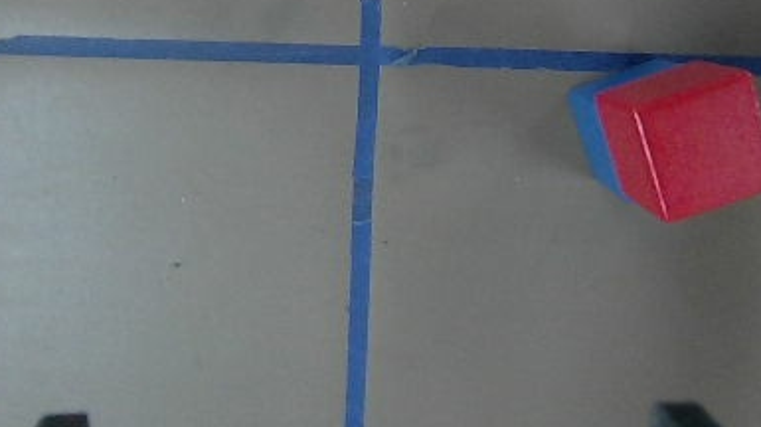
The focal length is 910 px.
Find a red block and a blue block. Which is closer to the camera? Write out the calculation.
Red block: at (684, 127), depth ≈ 36.2 cm
Blue block: at (584, 95), depth ≈ 43.2 cm
Compare the depths: 36.2 < 43.2
Closer: red block
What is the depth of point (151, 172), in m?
0.460
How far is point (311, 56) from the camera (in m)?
0.452
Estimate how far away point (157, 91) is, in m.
0.455
